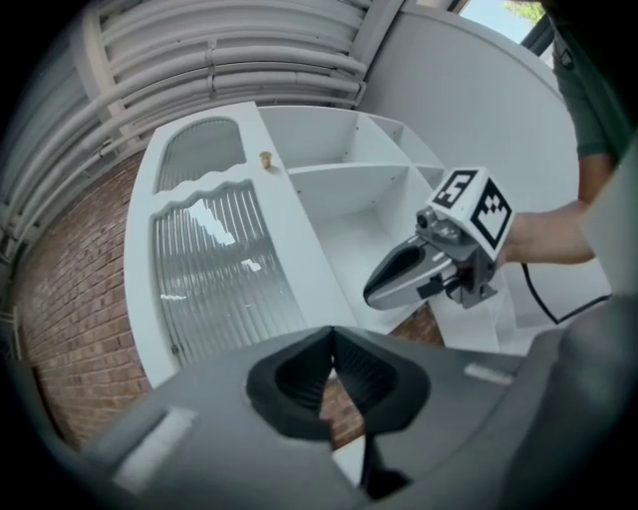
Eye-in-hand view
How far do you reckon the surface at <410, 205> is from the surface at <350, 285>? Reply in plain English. Close to 33.8 centimetres.
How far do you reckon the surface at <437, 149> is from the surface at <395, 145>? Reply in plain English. Close to 58.8 centimetres.
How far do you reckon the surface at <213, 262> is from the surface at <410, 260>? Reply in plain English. Close to 26.6 centimetres.
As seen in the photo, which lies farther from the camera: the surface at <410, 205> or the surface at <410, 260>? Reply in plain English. I'd go with the surface at <410, 205>.
